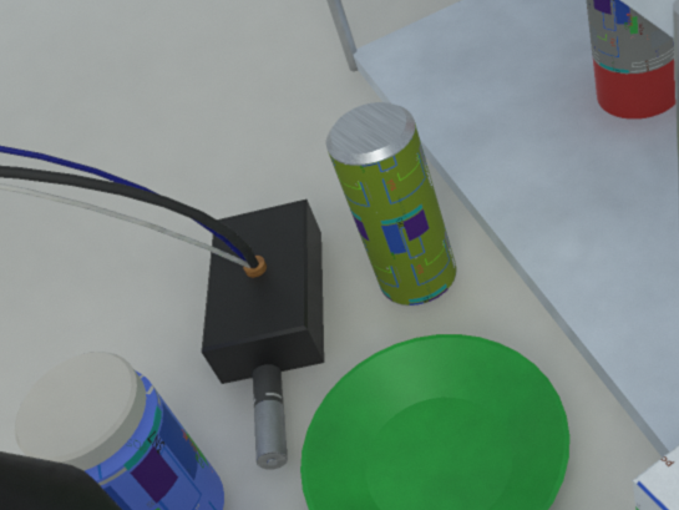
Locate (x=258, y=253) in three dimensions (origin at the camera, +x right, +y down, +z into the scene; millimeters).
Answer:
(-54, -1, 623)

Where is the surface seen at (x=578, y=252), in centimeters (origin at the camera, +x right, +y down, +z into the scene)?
(15.0, -0.2, 57.4)

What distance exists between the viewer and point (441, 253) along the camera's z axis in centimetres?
57.9

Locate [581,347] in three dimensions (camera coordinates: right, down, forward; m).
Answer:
(0.141, 0.054, 0.535)

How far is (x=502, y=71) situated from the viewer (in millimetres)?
719

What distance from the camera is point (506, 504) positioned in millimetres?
484

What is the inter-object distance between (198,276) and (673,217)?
13.18 inches

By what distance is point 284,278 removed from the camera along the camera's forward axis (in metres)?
0.600

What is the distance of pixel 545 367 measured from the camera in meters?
0.544

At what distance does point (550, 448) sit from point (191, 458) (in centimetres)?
19.3

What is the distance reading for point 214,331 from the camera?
58.6cm

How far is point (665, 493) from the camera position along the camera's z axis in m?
0.289

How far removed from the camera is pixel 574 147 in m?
0.638

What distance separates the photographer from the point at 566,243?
22.89 inches
